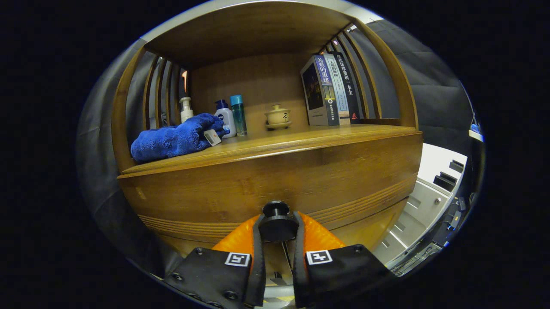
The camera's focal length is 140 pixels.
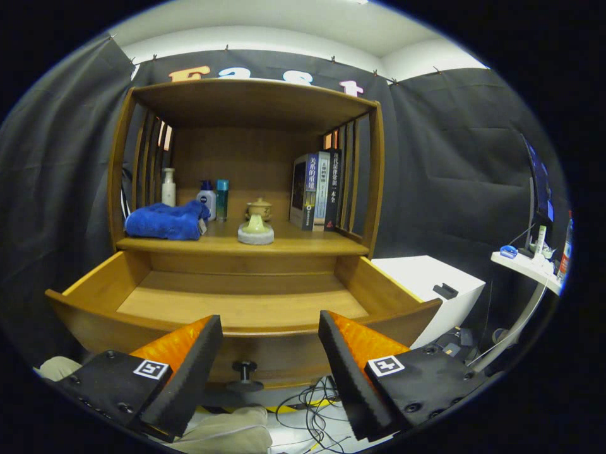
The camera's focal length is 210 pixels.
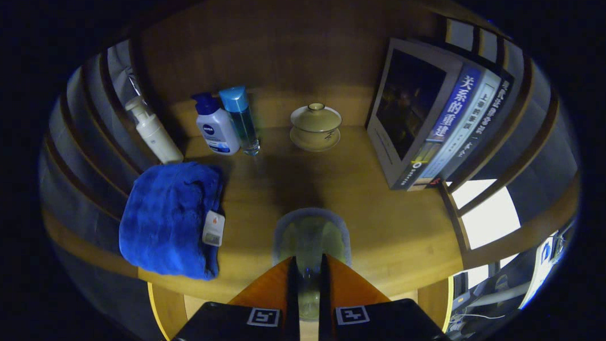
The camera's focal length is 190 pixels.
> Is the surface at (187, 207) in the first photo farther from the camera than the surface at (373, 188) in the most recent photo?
No
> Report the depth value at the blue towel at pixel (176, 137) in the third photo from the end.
16.8 centimetres
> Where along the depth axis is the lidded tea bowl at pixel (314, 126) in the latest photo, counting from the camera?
28.1 centimetres
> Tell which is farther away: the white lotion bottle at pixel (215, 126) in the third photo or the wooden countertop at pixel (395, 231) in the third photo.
The white lotion bottle
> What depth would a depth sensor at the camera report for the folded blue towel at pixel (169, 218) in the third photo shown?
17.9 centimetres
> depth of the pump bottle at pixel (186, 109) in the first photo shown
35.8 centimetres
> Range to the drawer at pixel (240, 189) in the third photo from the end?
14.1 centimetres
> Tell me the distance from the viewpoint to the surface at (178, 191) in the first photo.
13.6 centimetres
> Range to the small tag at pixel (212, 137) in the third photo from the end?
25.1 centimetres
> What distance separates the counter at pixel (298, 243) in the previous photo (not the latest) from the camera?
44.7 centimetres
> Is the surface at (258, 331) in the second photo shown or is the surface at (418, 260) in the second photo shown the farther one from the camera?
The surface at (418, 260) in the second photo shown
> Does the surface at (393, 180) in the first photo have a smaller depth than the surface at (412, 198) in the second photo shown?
Yes
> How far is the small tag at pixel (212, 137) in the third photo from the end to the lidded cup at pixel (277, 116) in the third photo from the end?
21.9 centimetres
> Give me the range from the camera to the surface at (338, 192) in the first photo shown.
15.6 centimetres
